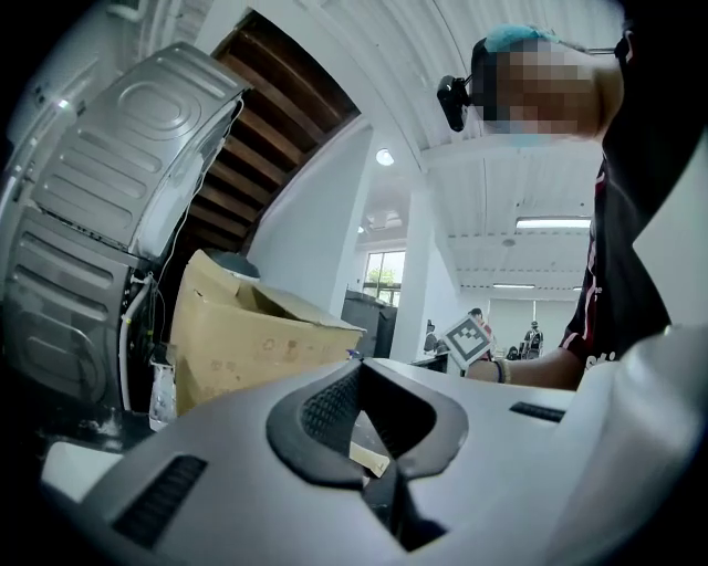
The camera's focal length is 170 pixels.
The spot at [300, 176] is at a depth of 168 cm.
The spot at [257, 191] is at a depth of 145 cm.
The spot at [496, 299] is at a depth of 455 cm.
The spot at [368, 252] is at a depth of 552 cm.
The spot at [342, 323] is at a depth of 62 cm.
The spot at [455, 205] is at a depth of 209 cm.
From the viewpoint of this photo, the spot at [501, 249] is 277 cm away.
